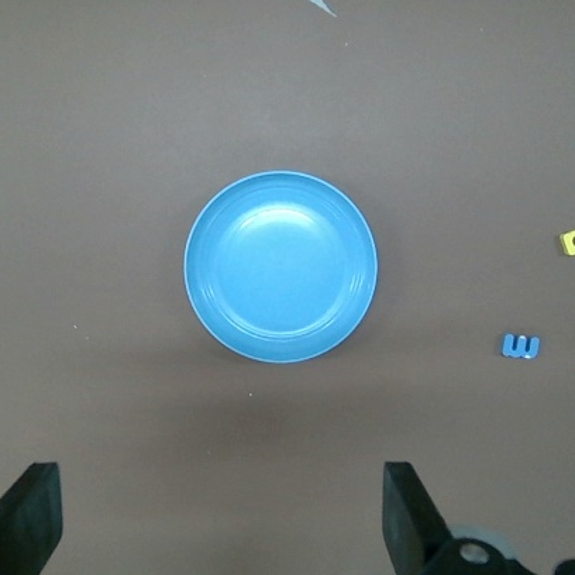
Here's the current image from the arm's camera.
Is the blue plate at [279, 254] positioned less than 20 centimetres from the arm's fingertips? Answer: nope
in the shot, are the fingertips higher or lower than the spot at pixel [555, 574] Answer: higher
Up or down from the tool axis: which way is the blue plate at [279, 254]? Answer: up
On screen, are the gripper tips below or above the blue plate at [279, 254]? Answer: below
